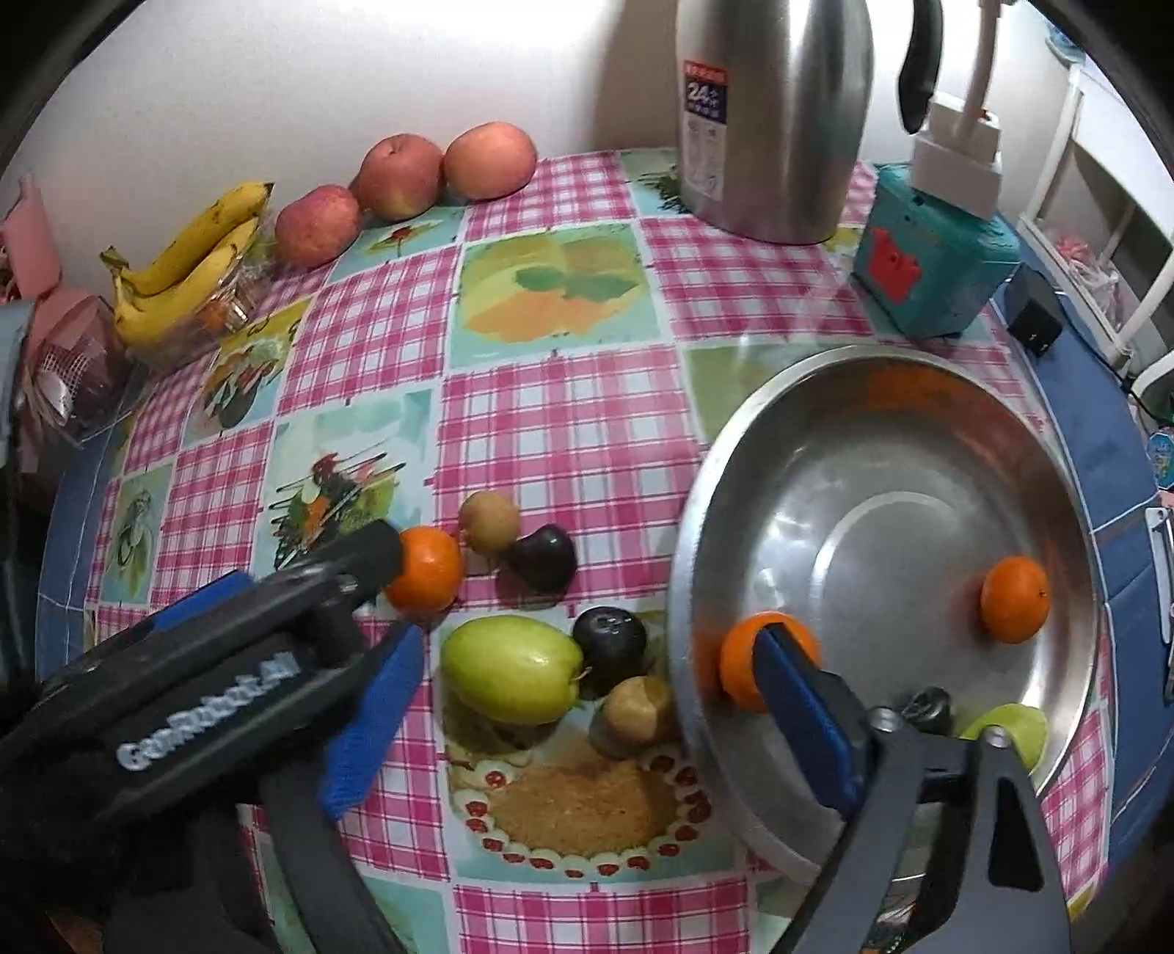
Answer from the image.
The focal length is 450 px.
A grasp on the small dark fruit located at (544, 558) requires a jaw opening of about 1.0 in.
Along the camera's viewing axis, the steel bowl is 7.1 in out.
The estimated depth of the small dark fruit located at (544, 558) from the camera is 6.6 in.
